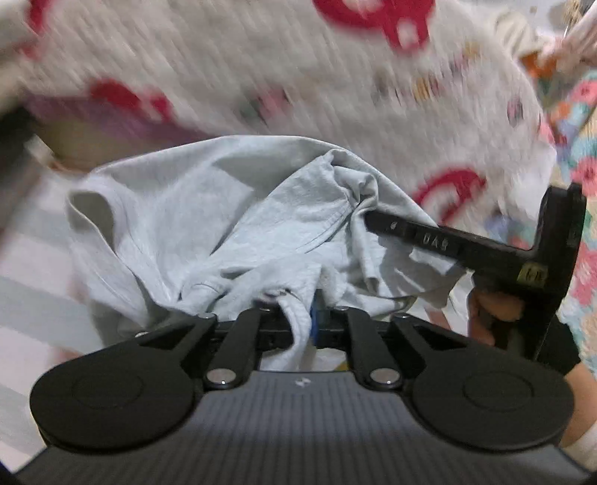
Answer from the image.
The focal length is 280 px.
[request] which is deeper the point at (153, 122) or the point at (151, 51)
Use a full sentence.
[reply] Between the point at (153, 122) and the point at (151, 51), the greater distance from the camera belongs to the point at (153, 122).
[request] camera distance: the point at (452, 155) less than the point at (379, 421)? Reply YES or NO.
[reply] NO
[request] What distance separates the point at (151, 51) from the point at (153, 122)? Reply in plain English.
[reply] Straight-line distance, the point at (151, 51) to the point at (153, 122): 111 millimetres.
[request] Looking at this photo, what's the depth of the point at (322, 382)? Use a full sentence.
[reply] Relative to the camera, the point at (322, 382) sits at a depth of 59 millimetres.
